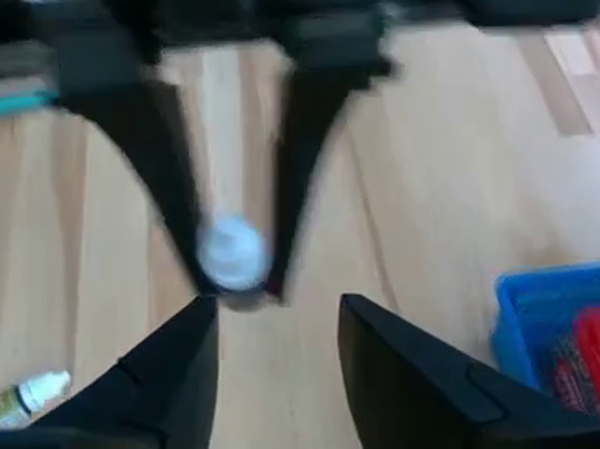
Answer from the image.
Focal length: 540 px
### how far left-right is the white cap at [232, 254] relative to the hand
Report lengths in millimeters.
Roughly 13 mm to the left.

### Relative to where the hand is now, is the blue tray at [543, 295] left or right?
right

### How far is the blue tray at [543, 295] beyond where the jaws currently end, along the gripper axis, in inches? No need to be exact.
Approximately 5 in.

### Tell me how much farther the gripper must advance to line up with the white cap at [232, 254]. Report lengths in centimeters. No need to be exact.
Around 4 cm to go.

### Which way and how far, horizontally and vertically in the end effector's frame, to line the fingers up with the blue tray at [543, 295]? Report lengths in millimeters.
The gripper should go 137 mm to the right and 64 mm down.

